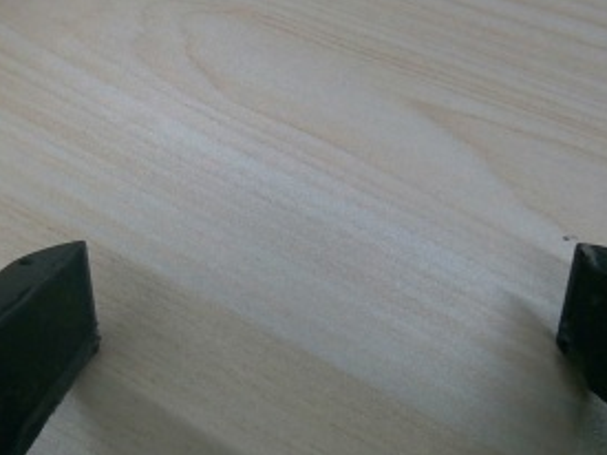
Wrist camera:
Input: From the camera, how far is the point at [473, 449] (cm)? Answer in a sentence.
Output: The point at [473, 449] lies at roughly 9.1 cm from the camera.
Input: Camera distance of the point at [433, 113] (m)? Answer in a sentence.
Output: The distance between the lens and the point at [433, 113] is 0.126 m.
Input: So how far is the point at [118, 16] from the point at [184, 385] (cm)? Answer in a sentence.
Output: distance from the point at [118, 16] to the point at [184, 385] is roughly 10.7 cm
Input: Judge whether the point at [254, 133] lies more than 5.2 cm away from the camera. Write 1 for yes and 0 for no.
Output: 1
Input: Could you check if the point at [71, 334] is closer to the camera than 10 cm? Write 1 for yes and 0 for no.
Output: 1
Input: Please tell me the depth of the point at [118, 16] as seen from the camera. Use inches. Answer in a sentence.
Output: The distance between the lens and the point at [118, 16] is 5.4 in.
